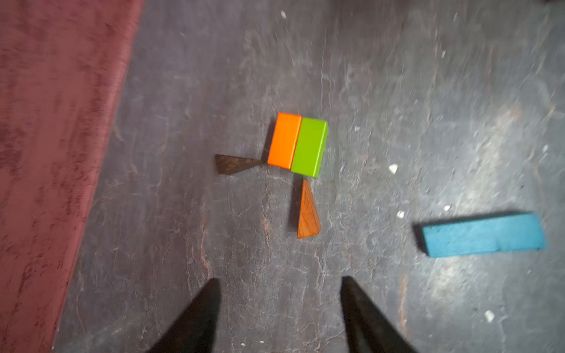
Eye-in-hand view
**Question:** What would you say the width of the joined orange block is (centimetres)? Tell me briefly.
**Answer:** 3.0 cm or so.

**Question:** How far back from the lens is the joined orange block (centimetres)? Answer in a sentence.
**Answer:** It's about 23.5 cm away.

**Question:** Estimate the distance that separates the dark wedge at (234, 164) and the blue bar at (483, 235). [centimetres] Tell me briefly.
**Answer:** Looks like 26.8 cm.

